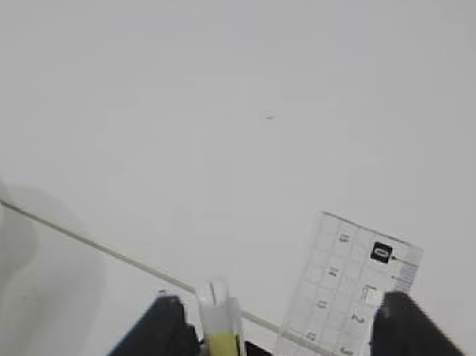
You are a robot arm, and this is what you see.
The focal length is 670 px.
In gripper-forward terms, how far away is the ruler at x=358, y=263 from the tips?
2.2 in.

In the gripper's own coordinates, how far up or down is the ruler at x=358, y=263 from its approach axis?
Down: 1.0 in.

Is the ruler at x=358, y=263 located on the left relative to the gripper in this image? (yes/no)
No.

